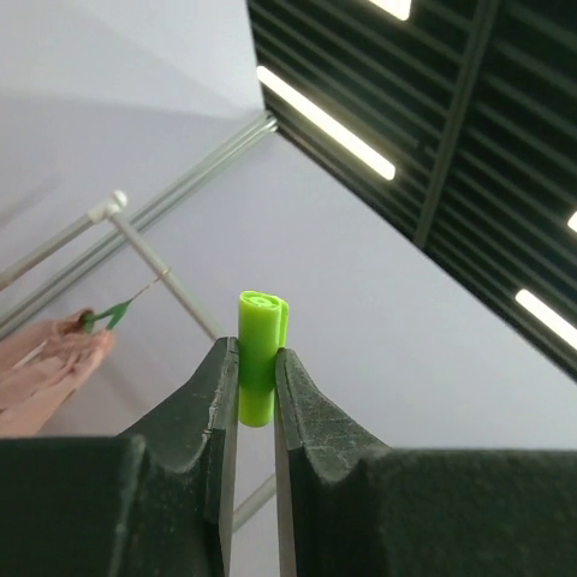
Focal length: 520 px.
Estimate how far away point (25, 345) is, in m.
0.79
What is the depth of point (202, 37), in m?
0.83
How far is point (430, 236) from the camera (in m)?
3.00
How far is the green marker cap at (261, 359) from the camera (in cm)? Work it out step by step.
Physical span: about 3.7 cm
Endpoints: (258, 426), (264, 294)
Apparent span = sqrt((264 - 258)^2 + (426 - 294)^2) = 132 px
Distance from the camera = focal length * physical span / apparent span = 520 * 3.7 / 132 = 14.6 cm
